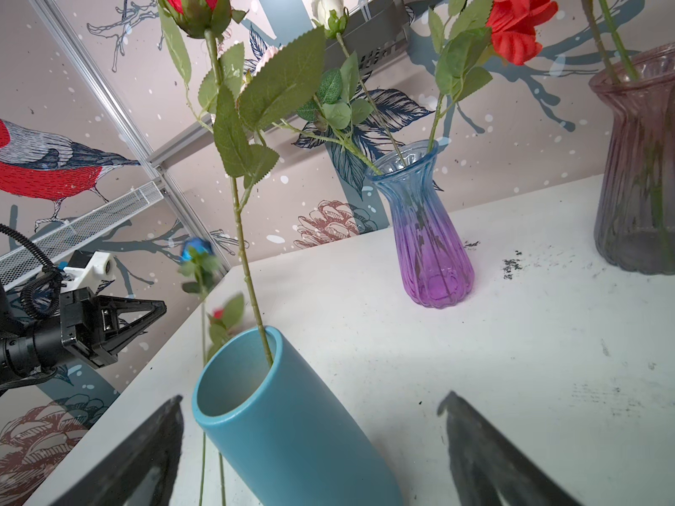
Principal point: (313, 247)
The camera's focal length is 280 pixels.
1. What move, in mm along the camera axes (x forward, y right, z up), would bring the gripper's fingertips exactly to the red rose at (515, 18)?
[169, 186, 251]
